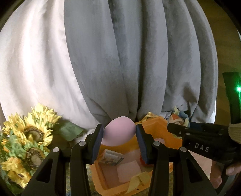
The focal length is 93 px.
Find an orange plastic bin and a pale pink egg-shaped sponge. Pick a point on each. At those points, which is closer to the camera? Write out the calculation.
Orange plastic bin: pixel (159, 125), depth ≈ 33.6 cm
Pale pink egg-shaped sponge: pixel (119, 131), depth ≈ 11.5 cm
Comparison: 11.5 < 33.6
Closer: pale pink egg-shaped sponge
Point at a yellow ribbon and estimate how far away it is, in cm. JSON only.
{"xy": [138, 181], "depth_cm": 12.5}
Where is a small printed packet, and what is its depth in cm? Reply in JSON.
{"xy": [111, 157], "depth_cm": 26.2}
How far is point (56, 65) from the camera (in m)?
0.230
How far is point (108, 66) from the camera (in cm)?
23.9
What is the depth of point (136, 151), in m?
0.339
